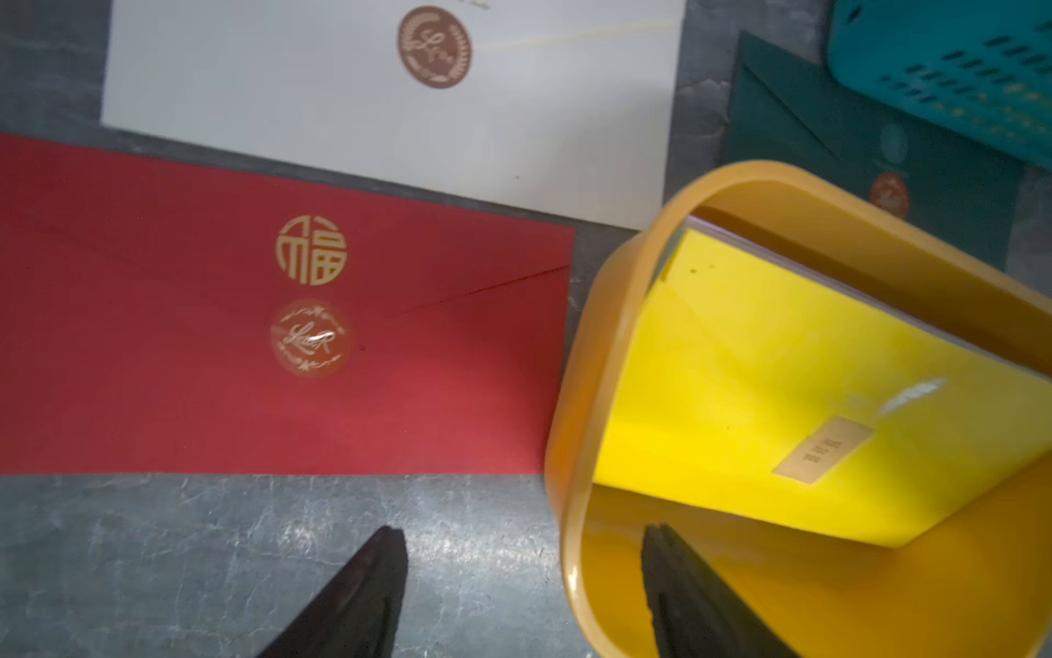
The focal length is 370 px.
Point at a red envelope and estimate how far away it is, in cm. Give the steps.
Position in the image: (170, 370)
Edges: (286, 179), (286, 473)
Size in pixels = 473 − 179 = 294 px
True size ≈ 11.0 cm
Depth = focal length × true size / size in pixels = 370 × 11.0 / 294 = 13.8 cm
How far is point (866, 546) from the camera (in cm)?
21.0
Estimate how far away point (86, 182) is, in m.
0.130
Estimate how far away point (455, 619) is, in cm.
17.1
